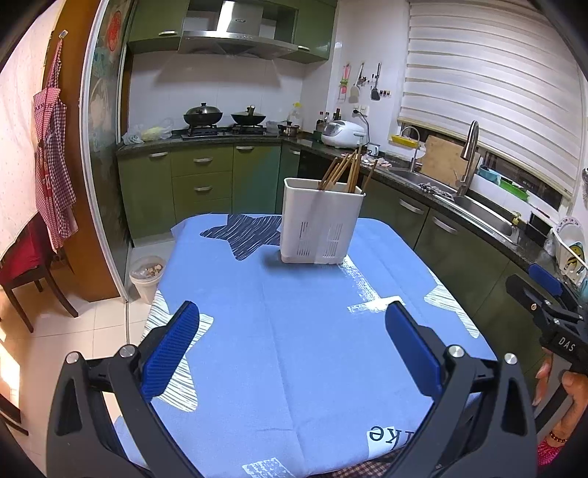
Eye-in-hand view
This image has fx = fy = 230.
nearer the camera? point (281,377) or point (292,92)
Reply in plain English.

Checking point (281,377) against point (292,92), the one with less depth is point (281,377).

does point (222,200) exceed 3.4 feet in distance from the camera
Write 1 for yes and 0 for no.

1

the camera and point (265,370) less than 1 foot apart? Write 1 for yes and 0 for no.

1

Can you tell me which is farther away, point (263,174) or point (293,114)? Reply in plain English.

Depth comparison of point (263,174) and point (293,114): the farther is point (293,114).

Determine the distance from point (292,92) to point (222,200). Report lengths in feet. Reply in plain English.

In the real scene, point (292,92) and point (222,200) are separated by 4.5 feet, point to point.

